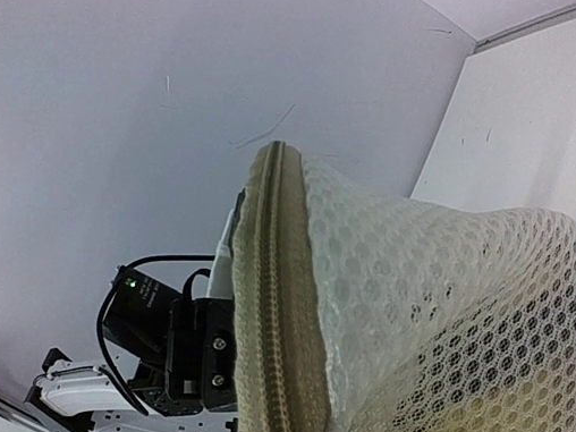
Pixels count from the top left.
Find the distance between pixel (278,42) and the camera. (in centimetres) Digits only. 62.6
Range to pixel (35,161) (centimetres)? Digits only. 56.1
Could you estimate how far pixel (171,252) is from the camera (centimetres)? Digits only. 62.3
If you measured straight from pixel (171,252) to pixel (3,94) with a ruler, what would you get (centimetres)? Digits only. 41.9
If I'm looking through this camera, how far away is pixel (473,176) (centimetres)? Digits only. 51.0
